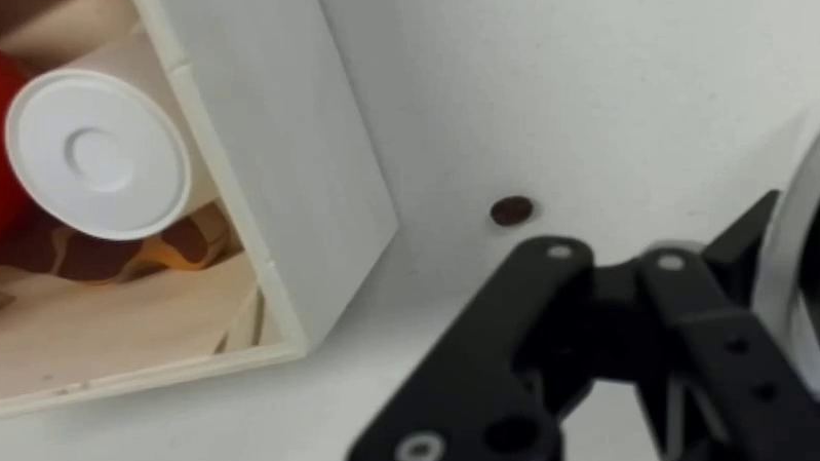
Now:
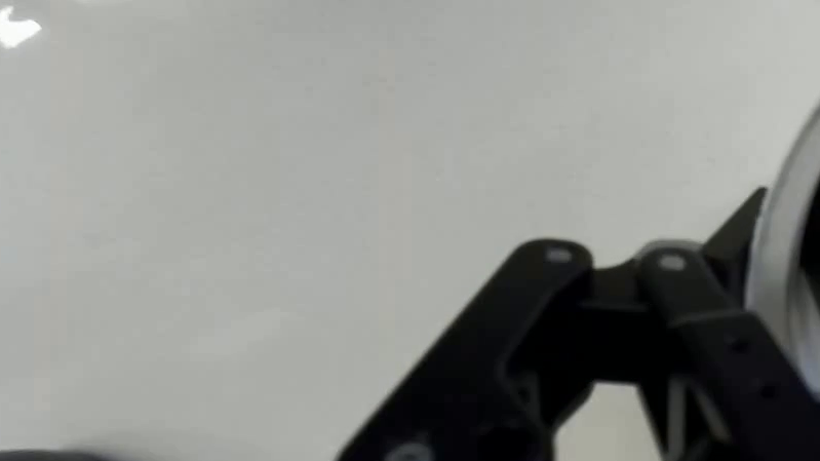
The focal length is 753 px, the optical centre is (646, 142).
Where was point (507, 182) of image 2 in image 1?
out of view
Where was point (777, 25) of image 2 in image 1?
out of view
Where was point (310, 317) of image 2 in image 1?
out of view
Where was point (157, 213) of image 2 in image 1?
out of view
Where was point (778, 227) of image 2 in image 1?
moved
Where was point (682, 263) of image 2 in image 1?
on the gripper
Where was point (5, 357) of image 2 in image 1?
out of view
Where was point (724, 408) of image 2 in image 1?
on the gripper
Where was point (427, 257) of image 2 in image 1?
out of view
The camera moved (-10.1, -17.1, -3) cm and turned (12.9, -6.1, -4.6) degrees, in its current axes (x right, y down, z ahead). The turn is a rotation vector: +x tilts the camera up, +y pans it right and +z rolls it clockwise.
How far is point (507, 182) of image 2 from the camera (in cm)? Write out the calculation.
In image 1: out of view, so can't triangulate
Depth ≈ 21.9 cm
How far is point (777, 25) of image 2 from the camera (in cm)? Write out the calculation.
In image 1: out of view, so can't triangulate
Depth ≈ 20.6 cm
